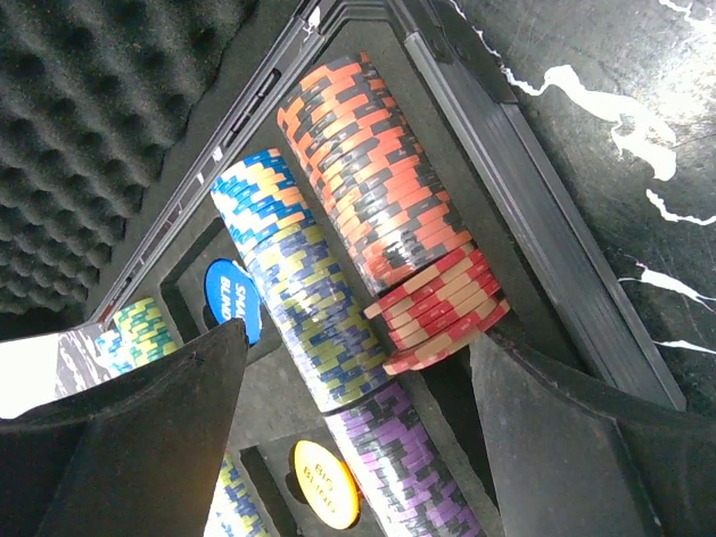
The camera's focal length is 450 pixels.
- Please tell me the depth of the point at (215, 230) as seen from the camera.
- ~22.4 cm
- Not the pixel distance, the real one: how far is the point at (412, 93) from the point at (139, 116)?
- ~11.9 cm
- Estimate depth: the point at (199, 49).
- ~16.0 cm
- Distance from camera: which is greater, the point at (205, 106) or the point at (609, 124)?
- The point at (205, 106)
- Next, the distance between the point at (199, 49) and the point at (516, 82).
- ~11.4 cm
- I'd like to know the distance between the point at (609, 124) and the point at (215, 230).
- ~17.5 cm
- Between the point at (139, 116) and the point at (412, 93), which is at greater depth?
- The point at (139, 116)
